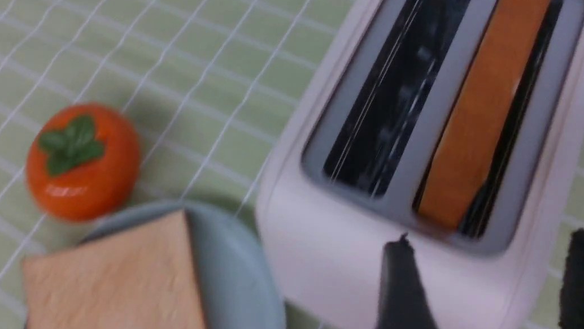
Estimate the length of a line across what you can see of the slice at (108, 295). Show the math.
Physical span: about 11.8 cm
Edges: (28, 310), (196, 279)
Apparent span = sqrt((196 - 28)^2 + (310 - 279)^2) = 171 px
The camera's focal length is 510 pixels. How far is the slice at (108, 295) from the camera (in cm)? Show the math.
Depth = focal length * physical span / apparent span = 510 * 11.8 / 171 = 35.2 cm
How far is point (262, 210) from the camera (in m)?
0.239
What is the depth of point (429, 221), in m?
0.213
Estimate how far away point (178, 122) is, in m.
0.477
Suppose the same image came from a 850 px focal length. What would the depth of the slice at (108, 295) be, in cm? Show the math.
Depth = focal length * physical span / apparent span = 850 * 11.8 / 171 = 58.7 cm
